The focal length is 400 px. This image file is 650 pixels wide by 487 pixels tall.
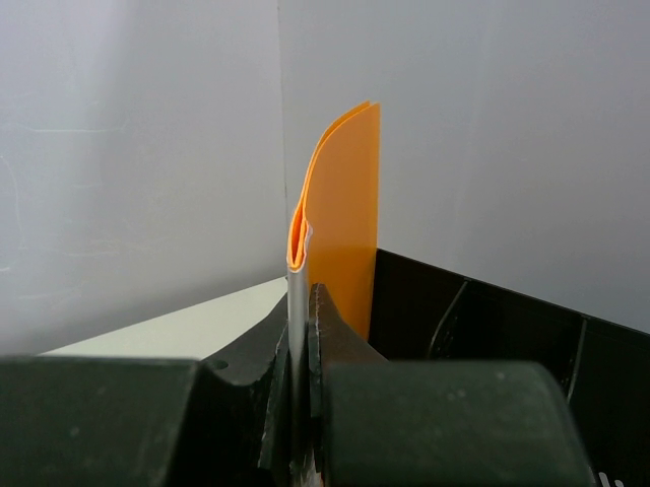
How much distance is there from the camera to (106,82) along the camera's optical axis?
0.540 metres

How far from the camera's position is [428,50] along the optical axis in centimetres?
42.1

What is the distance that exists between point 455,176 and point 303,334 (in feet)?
1.253

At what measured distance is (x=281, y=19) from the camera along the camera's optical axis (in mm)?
623

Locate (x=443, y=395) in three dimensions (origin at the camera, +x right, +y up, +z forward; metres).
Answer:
(0.009, -0.012, 0.032)

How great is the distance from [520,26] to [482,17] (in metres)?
0.041

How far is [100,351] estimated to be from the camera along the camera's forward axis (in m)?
0.619

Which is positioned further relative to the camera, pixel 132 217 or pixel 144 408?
pixel 132 217

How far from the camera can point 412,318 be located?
0.349 metres

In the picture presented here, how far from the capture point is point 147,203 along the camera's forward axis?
0.637 metres

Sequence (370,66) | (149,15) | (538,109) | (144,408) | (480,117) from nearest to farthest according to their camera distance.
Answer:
(144,408), (538,109), (480,117), (370,66), (149,15)

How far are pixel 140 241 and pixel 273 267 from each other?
0.267m

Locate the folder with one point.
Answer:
(341, 203)

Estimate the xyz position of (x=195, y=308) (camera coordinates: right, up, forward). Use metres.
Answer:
(-0.235, -0.108, 0.719)

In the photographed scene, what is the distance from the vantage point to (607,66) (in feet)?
0.958

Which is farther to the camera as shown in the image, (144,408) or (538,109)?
(538,109)

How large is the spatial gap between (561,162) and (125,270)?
2.087 ft

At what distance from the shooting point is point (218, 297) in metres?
0.750
